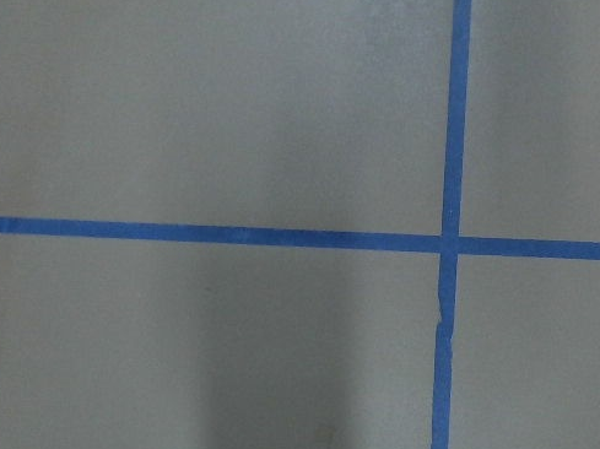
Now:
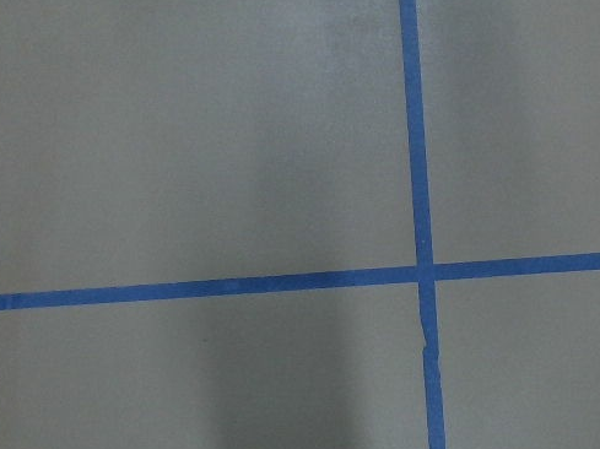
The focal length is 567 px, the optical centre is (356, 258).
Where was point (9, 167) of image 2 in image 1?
[18, 82]
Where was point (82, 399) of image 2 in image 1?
[73, 336]
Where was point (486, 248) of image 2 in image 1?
[517, 225]
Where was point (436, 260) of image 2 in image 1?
[462, 233]
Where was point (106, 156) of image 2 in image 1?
[122, 82]
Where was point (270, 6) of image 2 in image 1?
out of view
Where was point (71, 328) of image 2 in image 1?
[68, 260]
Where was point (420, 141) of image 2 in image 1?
[460, 103]
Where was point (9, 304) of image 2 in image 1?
[4, 228]
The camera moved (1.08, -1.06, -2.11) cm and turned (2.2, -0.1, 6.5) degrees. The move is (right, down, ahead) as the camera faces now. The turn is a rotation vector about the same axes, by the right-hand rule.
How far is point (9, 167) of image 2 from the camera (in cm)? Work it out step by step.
In image 1: (18, 82)
Lens distortion: small
Without the rotation = (18, 82) rotated by (-2.2, 0.1, -6.5) degrees = (6, 144)
Parallax in y = 144 - 167 = -23 px
Pixels from centre = 144 - 258 = -114 px
Depth = (focal length · move down - pixels from centre · move ahead) / parallax = (567 · (-1.06) - (-114) · (-2.11)) / (-23) = (-601.02 - 240.54) / (-23) = -841.56 / (-23) = 36.6 cm
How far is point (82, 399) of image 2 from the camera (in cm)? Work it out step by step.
In image 1: (73, 336)
Lens distortion: small
Without the rotation = (73, 336) rotated by (-2.2, 0.1, -6.5) degrees = (84, 390)
Parallax in y = 390 - 399 = -9 px, too small to triangulate
Depth by eye ≈ 36.0 cm
